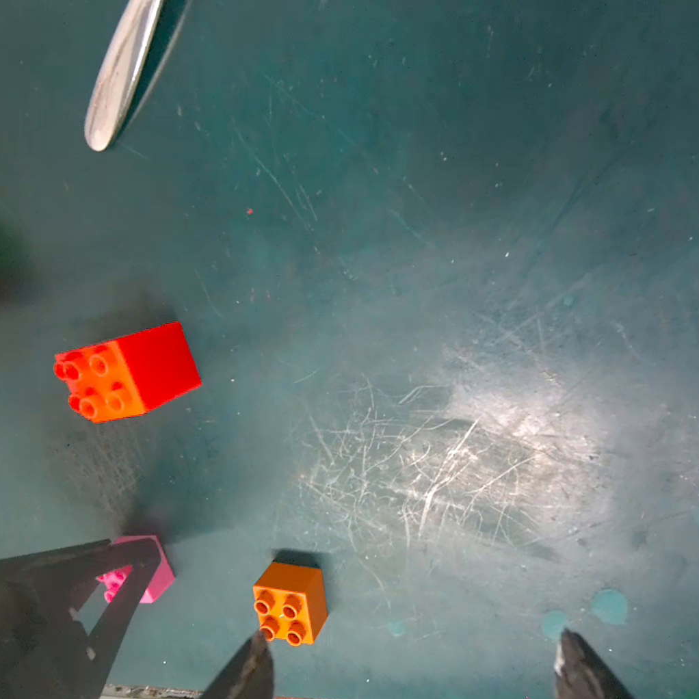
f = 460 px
Suppose the orange brick at 291,603 gets packed so it sits right over the red brick at 128,369. In the photo, does the orange brick at 291,603 move left or right?
left
A bar sliding in from the right side of the image would reach which one last, the red brick at 128,369 or the orange brick at 291,603?
the red brick
